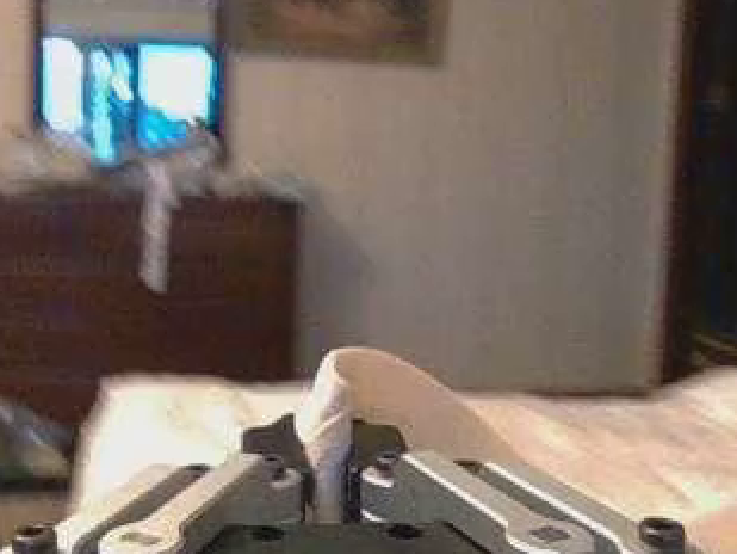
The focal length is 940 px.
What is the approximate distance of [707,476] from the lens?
1400mm

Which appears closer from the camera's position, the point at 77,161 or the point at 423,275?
the point at 77,161

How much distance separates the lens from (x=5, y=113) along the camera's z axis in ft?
10.756

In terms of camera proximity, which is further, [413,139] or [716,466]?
[413,139]

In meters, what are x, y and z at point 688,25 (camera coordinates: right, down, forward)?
(1.228, -0.978, 3.731)

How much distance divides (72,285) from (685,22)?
8.285ft

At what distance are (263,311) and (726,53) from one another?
203.6 cm

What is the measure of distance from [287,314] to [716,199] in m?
1.755

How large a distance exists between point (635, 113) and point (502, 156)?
0.580m

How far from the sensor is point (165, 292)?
303.1cm

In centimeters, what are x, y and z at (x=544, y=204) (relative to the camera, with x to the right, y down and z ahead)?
(69.1, -29.2, 381.4)

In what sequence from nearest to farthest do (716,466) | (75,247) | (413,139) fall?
(716,466)
(75,247)
(413,139)

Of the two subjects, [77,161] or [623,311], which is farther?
[623,311]

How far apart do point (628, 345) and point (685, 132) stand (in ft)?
2.890

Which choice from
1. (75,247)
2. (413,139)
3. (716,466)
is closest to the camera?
(716,466)

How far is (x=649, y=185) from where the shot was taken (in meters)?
3.907

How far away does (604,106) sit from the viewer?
12.514 ft

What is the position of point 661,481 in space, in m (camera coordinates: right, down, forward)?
(0.403, 0.281, 1.369)

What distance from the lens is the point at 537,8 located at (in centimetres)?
368.9

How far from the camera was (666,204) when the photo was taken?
387.9cm

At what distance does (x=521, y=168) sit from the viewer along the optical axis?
3769mm

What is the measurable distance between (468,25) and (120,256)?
64.04 inches

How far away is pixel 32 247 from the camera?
2907 mm
